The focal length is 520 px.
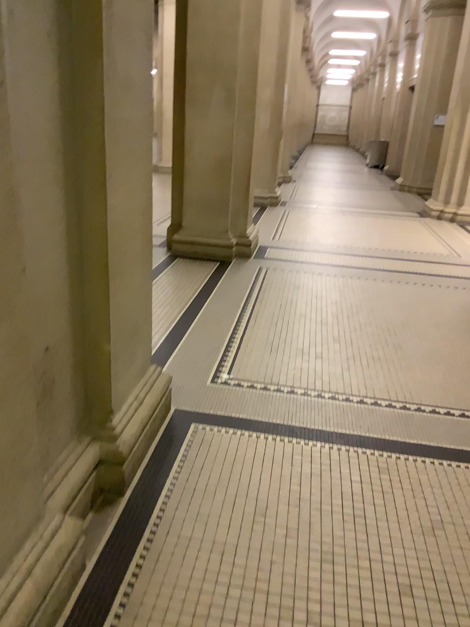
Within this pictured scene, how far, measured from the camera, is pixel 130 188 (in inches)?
81.6

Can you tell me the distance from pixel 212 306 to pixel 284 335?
751mm

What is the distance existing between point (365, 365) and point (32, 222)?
2.52m

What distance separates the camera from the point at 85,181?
5.91ft

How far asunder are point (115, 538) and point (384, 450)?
4.42 feet

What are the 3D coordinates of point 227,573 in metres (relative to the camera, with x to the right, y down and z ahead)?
(-0.02, 0.92, 1.79)

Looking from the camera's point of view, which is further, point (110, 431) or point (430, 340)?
point (430, 340)

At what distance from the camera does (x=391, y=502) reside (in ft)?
7.21

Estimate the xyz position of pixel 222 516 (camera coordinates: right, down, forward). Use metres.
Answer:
(-0.04, 0.83, 2.05)

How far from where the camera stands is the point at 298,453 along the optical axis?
2484mm

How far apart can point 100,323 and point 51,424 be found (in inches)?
16.5

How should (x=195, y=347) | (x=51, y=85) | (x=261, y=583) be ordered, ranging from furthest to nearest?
(x=195, y=347)
(x=261, y=583)
(x=51, y=85)

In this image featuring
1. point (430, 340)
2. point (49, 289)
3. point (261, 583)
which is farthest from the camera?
point (430, 340)

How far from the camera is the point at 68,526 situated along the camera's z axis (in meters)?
1.67

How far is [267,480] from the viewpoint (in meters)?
2.28

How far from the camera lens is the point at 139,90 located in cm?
198

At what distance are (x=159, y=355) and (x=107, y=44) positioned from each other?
80.7 inches

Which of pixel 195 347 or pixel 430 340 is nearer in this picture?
pixel 195 347

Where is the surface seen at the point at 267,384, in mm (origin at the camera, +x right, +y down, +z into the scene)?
(196, 466, 3107)

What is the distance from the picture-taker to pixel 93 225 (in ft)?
6.11

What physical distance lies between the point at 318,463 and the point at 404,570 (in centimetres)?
64

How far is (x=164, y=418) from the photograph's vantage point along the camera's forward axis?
8.80ft

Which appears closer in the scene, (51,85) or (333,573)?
(51,85)
